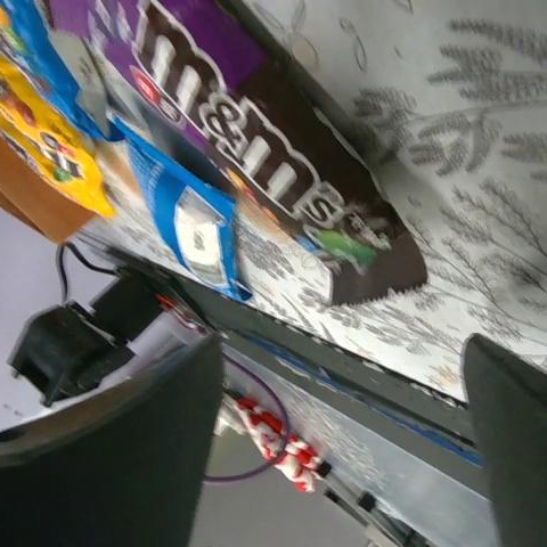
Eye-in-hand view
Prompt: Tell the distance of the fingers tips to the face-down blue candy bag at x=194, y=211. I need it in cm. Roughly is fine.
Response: 10 centimeters in a straight line.

